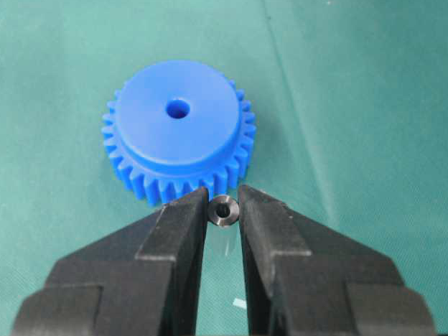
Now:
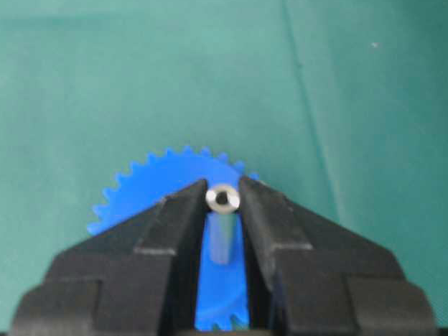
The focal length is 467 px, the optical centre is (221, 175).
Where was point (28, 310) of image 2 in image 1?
on the gripper
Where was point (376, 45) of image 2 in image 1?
out of view
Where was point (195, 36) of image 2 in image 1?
out of view
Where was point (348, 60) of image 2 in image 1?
out of view
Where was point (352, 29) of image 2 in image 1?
out of view
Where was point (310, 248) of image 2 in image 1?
on the gripper
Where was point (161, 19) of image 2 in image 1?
out of view
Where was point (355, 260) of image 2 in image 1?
on the gripper
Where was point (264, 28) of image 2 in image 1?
out of view
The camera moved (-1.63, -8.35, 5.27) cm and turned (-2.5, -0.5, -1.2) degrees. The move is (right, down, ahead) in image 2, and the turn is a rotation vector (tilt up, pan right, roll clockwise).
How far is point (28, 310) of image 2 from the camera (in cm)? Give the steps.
In image 1: it moves with the camera, so can't triangulate
Depth ≈ 7.2 cm
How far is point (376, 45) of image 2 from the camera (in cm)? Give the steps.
In image 1: out of view, so can't triangulate
Depth ≈ 27.8 cm
